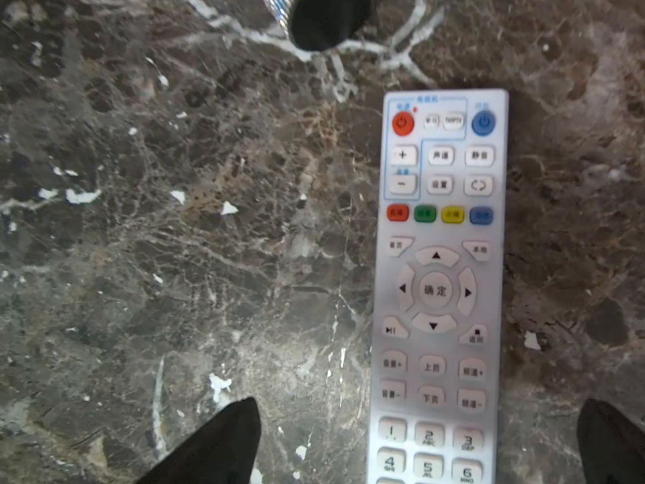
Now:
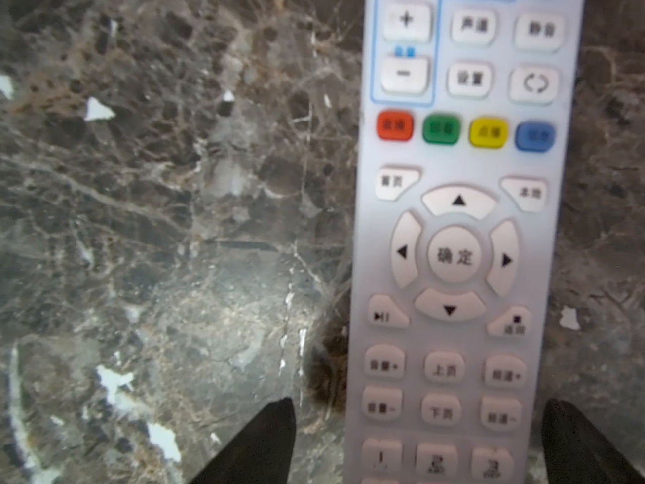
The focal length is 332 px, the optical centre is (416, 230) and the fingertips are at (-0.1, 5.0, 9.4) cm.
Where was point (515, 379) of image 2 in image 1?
[479, 374]
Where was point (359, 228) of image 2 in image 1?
[377, 274]
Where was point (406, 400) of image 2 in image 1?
[407, 389]
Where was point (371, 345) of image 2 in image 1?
[384, 350]
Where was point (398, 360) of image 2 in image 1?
[401, 360]
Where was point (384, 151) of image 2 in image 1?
[392, 227]
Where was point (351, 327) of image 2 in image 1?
[372, 338]
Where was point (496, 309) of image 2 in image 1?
[464, 326]
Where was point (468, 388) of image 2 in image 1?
[447, 381]
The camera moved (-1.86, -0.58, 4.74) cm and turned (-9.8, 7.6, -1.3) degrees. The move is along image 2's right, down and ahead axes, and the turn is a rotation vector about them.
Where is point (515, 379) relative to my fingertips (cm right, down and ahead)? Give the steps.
Same point in image 1: (479, 374)
Lens distortion: small
Without the rotation = (479, 374) rotated by (9.8, -7.6, 1.3) degrees = (430, 310)
Disparity in x = 430 - 515 = -85 px
Pixels from centre = 430 - 416 = 14 px
Depth = (focal length · move right - pixels from centre · move ahead) / disparity = (332 · (-1.86) - 14 · 4.74) / (-85) = (-617.52 - 66.36) / (-85) = -683.88 / (-85) = 8.0 cm
Right of the camera ≈ 2.4 cm
Down from the camera ≈ 3.4 cm
Offset = (right, down, depth) - fingertips = (2.4, 3.4, 8.0) - (-0.1, 5.0, 9.4) = (2.5, -1.6, -1.4) cm
Would the fingertips close on that exact spot? no
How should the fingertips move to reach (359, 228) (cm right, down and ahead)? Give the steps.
Same point in image 1: (377, 274)
Lens distortion: small
Without the rotation = (377, 274) rotated by (9.8, -7.6, 1.3) degrees = (331, 216)
Disparity in x = 331 - 359 = -28 px
Pixels from centre = 331 - 416 = -85 px
Depth = (focal length · move right - pixels from centre · move ahead) / disparity = (332 · (-1.86) - (-85) · 4.74) / (-28) = (-617.52 - (-402.9)) / (-28) = -214.62 / (-28) = 7.7 cm
Right of the camera = (x - centre x) · depth / focal length = (359 - 416) · 7.7 / 332 = -1.3 cm
Down from the camera = (y - centre y) · depth / focal length = (228 - 230) · 7.7 / 332 = 0.0 cm
Offset = (right, down, depth) - fingertips = (-1.3, 0.0, 7.7) - (-0.1, 5.0, 9.4) = (-1.2, -5.0, -1.7) cm
Would the fingertips close on that exact spot? no
